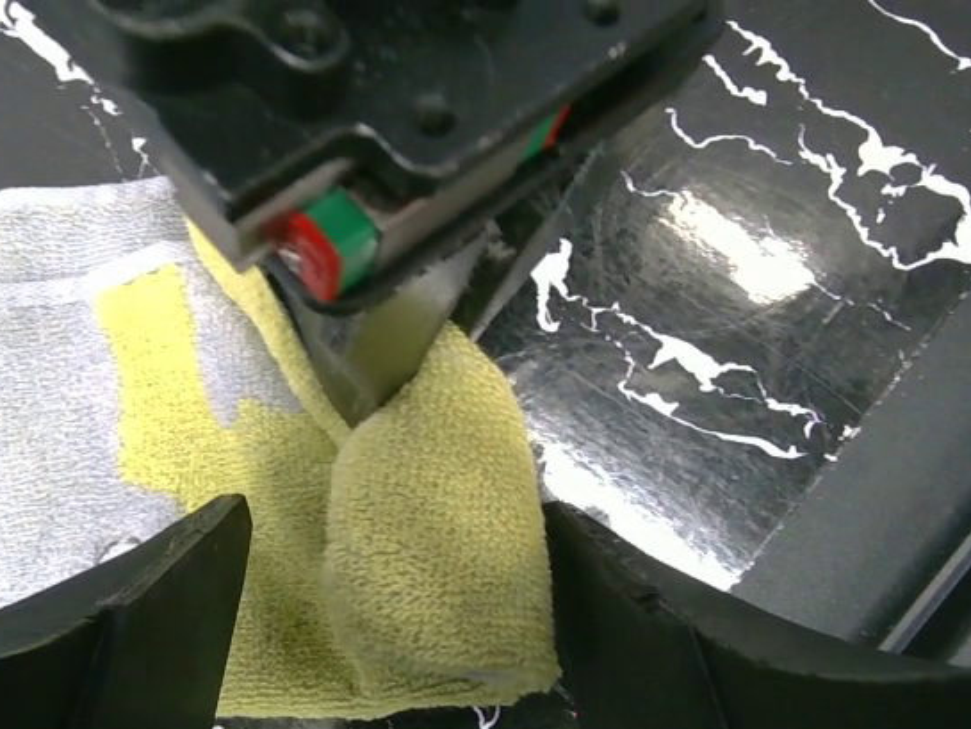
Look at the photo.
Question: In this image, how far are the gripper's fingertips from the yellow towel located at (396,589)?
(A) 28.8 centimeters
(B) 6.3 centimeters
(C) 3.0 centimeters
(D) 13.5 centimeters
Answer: (C)

